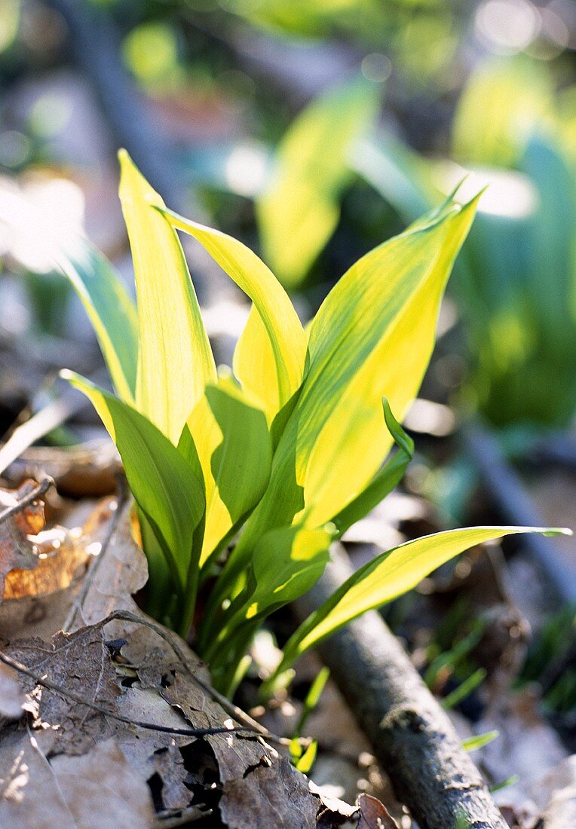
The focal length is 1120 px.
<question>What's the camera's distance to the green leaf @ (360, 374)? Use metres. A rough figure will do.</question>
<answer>0.31 m, roughly.</answer>
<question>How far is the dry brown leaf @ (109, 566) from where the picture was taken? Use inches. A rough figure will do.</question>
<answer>13 in or so.</answer>
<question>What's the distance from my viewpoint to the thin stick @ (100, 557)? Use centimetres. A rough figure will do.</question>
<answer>Approximately 33 cm.</answer>
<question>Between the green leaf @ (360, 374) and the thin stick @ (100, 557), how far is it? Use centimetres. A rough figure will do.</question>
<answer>About 9 cm.</answer>
